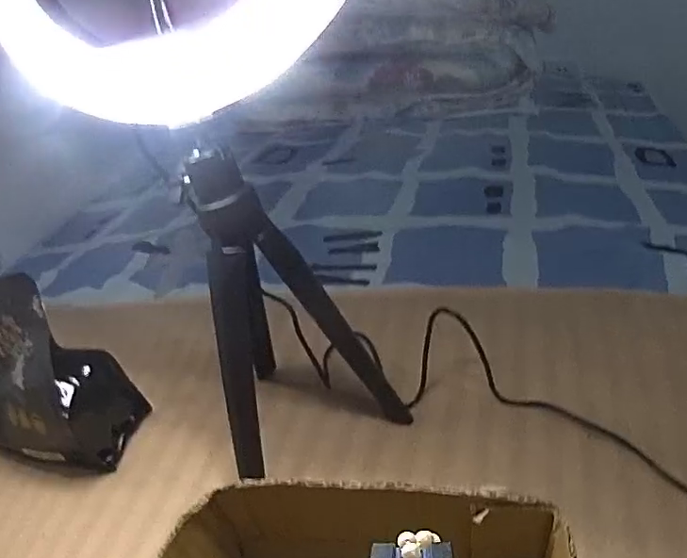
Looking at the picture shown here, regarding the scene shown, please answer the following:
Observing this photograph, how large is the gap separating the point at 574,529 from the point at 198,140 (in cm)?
27.5

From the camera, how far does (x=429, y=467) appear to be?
1.055 feet

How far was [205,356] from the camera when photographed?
1.503ft

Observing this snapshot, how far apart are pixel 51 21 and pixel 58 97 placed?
44 mm

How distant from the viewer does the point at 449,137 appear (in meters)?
0.90

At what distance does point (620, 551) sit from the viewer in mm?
243

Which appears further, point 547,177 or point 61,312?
point 547,177

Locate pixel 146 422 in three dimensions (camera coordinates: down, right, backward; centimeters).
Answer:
(9.9, -14.6, -40.1)

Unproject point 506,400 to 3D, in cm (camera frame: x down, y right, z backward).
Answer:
(7.6, 10.4, -35.5)

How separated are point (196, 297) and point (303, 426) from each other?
0.23 metres

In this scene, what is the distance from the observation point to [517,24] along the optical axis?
2.859 ft

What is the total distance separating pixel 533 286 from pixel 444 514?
0.30 m

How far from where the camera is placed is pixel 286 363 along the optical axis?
0.43 meters

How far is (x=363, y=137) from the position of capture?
37.27 inches

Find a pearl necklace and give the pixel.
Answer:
[417,537]

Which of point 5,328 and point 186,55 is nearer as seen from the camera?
point 186,55

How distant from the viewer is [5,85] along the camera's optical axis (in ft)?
2.55

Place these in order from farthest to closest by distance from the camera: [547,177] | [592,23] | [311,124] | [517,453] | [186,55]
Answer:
[592,23], [311,124], [547,177], [517,453], [186,55]
